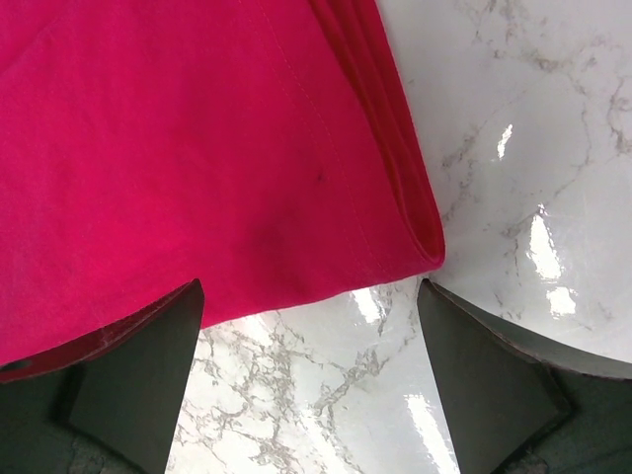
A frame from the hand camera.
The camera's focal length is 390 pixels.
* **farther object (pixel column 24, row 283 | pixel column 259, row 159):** pixel column 24, row 283
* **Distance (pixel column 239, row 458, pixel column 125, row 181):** 17.3 centimeters
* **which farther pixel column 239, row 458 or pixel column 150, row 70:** pixel column 239, row 458
